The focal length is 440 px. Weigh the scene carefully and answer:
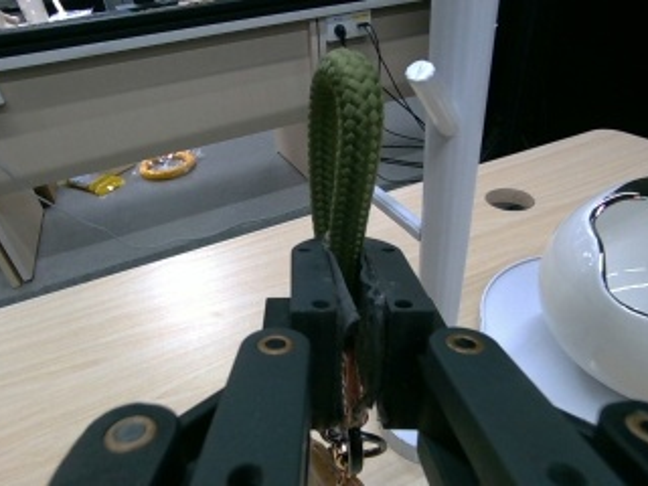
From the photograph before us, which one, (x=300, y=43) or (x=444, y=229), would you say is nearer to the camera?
(x=444, y=229)

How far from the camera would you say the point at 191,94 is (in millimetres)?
1462

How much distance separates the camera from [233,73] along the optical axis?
1.491 meters

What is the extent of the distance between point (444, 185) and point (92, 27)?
1093mm

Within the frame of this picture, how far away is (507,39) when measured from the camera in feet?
4.081

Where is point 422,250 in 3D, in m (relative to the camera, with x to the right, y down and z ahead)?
(0.042, 0.003, 0.193)

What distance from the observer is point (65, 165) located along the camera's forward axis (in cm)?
138.4

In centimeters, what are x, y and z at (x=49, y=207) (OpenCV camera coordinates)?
(-125.3, -16.1, 194.9)

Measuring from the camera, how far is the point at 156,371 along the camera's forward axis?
0.315 meters

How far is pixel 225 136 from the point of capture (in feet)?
5.270

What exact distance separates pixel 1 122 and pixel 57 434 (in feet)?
4.313

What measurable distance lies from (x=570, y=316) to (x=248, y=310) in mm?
231

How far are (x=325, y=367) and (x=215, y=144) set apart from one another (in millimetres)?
2483

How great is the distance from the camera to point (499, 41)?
1271mm

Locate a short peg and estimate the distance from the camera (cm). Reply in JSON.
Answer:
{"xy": [430, 92], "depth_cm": 11.9}

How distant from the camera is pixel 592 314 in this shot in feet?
0.743

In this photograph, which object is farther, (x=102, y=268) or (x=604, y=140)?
(x=102, y=268)

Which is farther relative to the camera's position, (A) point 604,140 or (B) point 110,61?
(B) point 110,61
